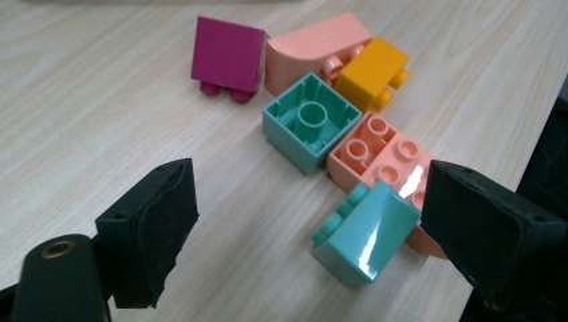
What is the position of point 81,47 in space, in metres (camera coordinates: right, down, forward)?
(-0.113, -0.063, 0.160)

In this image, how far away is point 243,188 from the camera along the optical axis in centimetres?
13.4

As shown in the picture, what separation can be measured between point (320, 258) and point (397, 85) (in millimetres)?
85

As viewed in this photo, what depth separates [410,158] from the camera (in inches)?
4.84

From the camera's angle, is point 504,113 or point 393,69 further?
point 504,113

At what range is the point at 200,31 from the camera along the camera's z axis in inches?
5.29

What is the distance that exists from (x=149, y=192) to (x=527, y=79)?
22.1 cm

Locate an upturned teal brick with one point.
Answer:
(308, 121)

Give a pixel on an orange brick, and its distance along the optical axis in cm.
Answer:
[371, 71], 12.9 cm

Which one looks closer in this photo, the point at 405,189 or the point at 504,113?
the point at 405,189

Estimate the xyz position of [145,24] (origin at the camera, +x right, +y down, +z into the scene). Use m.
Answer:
(-0.082, -0.081, 0.171)

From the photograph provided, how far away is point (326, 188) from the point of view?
0.452 ft

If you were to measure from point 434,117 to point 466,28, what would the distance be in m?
0.08

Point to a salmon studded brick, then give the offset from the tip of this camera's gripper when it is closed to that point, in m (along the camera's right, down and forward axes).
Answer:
(382,152), offset (0.033, -0.011, 0.012)

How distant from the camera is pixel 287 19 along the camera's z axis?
0.18m

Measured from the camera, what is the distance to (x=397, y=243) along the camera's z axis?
0.340 feet

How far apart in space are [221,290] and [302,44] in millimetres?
111

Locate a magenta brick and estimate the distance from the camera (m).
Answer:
(228, 54), 0.136 m

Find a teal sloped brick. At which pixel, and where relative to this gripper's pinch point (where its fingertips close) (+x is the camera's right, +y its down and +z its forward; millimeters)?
(365, 235), offset (19, 19, -10)

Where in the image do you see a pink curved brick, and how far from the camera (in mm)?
(315, 51), 131 mm

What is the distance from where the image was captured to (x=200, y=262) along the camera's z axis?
0.12 meters

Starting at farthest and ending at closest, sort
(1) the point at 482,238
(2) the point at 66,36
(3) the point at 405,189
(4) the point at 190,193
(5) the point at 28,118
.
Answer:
(2) the point at 66,36 → (5) the point at 28,118 → (3) the point at 405,189 → (4) the point at 190,193 → (1) the point at 482,238

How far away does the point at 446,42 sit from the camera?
0.612ft
